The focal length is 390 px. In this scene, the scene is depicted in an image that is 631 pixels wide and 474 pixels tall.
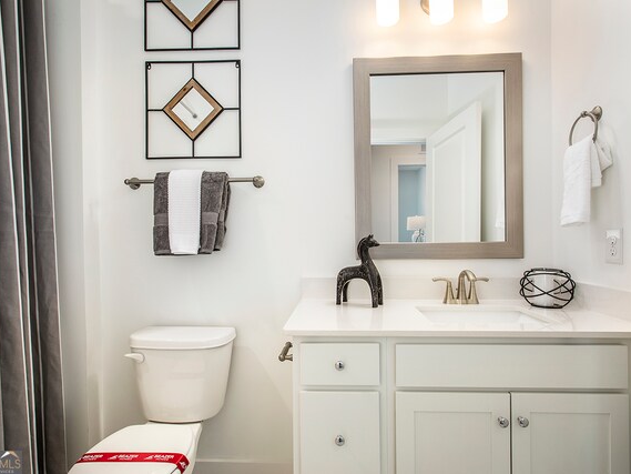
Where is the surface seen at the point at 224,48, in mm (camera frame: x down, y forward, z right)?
(-821, 1700, -397)

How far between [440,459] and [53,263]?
1459 millimetres

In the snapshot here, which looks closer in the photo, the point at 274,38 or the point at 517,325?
the point at 517,325

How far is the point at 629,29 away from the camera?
4.07 ft

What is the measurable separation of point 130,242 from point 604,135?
188 centimetres

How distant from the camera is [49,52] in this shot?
1587 mm

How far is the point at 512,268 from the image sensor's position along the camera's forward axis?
5.49ft

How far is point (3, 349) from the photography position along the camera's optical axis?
46.0 inches

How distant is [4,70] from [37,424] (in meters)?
1.21

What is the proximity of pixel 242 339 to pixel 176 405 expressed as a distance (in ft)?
1.19

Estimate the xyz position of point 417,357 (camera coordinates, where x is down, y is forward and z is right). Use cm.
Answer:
(36, 117, 30)

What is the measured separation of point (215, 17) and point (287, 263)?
1.12 meters

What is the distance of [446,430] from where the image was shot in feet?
3.80

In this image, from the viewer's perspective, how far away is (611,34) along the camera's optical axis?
132 centimetres

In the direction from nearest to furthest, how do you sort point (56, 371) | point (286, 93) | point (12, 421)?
point (12, 421)
point (56, 371)
point (286, 93)

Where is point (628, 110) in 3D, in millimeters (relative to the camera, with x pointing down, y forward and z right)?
(-397, 1254, 982)

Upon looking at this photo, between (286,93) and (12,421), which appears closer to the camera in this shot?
(12,421)

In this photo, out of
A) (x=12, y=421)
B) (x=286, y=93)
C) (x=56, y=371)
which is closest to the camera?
(x=12, y=421)

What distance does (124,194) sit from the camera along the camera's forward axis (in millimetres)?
1724

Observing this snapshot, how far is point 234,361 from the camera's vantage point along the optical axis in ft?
5.62

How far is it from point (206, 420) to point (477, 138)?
5.46 ft

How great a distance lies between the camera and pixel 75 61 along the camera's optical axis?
5.28 feet
